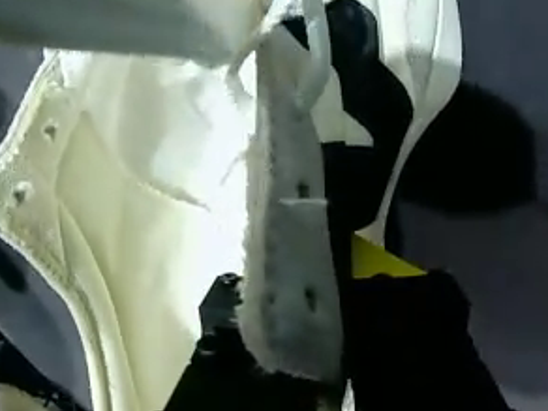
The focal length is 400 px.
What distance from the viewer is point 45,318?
13.82 inches

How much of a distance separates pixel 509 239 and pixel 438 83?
86 millimetres

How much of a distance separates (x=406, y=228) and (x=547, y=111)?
0.293ft

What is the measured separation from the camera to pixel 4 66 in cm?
30.6

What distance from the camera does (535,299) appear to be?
6.81 inches

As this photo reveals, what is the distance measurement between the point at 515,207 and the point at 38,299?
40.9cm

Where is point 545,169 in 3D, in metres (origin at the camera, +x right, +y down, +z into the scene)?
(0.127, -0.009, 0.157)

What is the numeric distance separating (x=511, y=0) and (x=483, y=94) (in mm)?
49

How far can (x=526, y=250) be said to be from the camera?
17.0 cm

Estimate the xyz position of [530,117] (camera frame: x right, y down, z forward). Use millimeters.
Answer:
(118, -35, 155)

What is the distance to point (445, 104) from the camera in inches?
6.62

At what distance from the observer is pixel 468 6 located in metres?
0.153

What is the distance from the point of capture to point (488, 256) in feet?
0.583

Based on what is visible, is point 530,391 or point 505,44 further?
point 530,391

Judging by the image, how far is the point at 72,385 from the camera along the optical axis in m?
0.367

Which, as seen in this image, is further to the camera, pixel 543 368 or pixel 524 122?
pixel 543 368

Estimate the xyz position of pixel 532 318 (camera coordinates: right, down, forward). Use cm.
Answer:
(13.0, 7.0, 17.6)

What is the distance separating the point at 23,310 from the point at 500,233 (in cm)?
45.0

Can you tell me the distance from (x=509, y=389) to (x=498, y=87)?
6.91 inches

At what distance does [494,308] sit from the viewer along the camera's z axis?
183 mm
